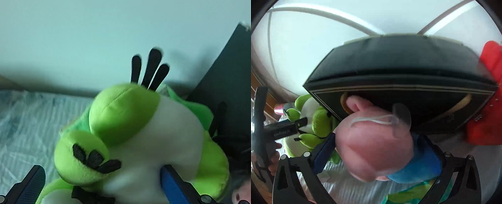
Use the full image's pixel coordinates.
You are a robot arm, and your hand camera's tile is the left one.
Of the surface at 78,114 and the green frog toy at 130,153, which lies nearer to the camera?
Answer:
The green frog toy at 130,153
Quick one: depth of the surface at 99,25?
Answer:
6.4 inches
Find the distance between the surface at 17,164 and the camera.
Answer:
5.9 inches
Which of the surface at 115,151 or the surface at 186,97 is the shorter distance from the camera?
Answer:
The surface at 115,151
Estimate the distance from the camera to the surface at 149,39.
Answer:
7.0 inches
